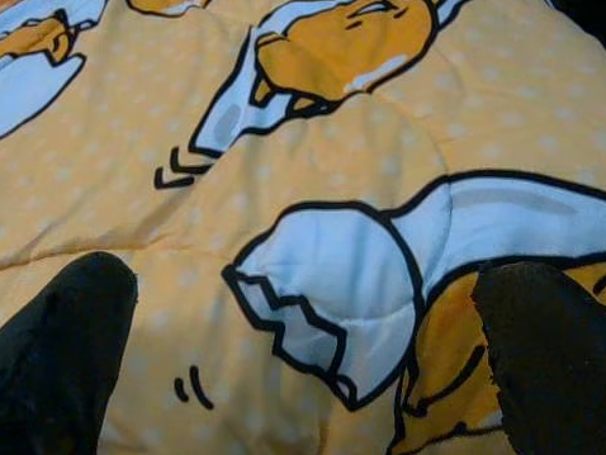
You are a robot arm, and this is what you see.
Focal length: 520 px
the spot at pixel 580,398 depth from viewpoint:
73 millimetres.
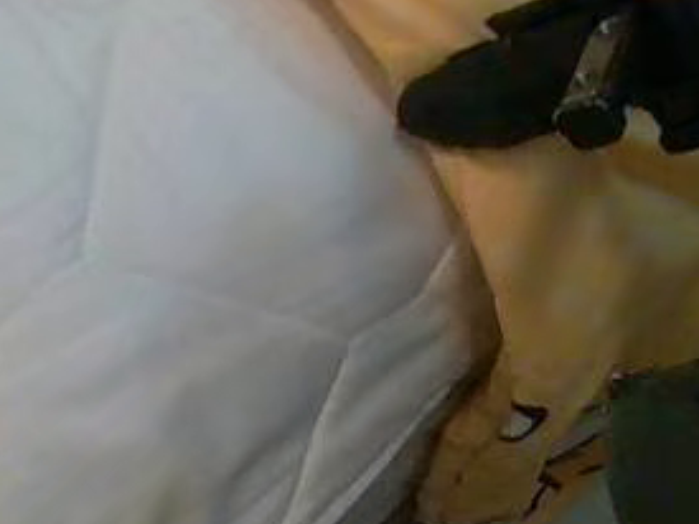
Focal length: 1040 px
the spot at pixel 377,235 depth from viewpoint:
322 millimetres.
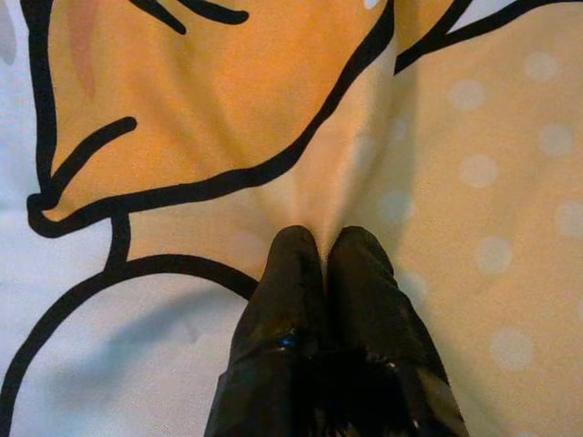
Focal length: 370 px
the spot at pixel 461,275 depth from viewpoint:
98 millimetres.
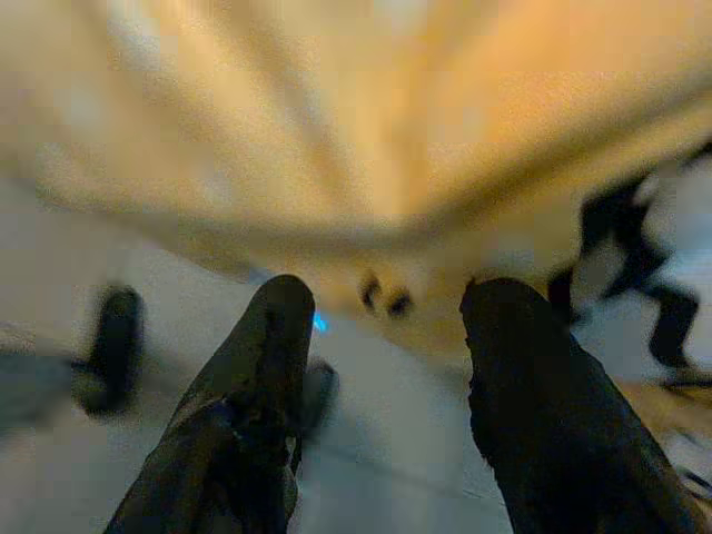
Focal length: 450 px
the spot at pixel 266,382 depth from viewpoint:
67 millimetres.
